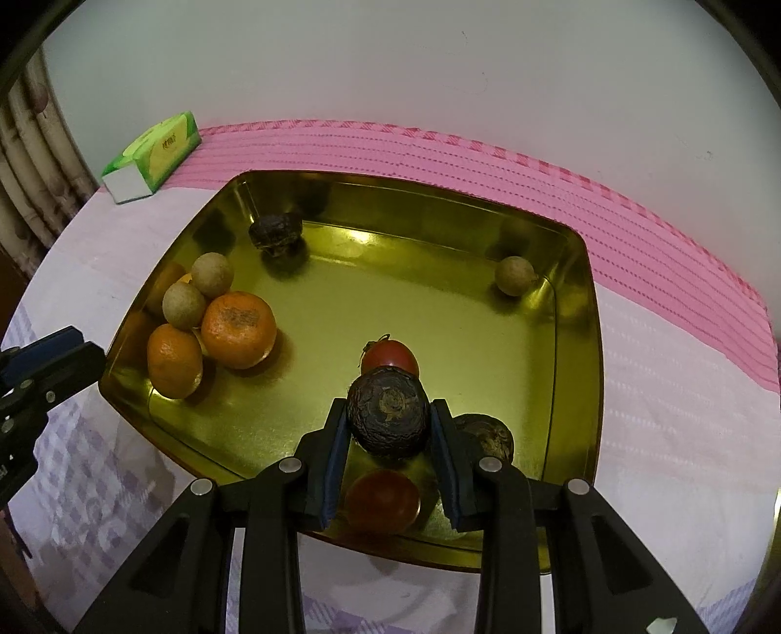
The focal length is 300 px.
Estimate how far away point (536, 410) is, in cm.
14.7
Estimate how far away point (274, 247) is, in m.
0.188
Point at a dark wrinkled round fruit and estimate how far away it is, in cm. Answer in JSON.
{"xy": [389, 421], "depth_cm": 10.6}
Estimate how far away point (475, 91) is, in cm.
22.7
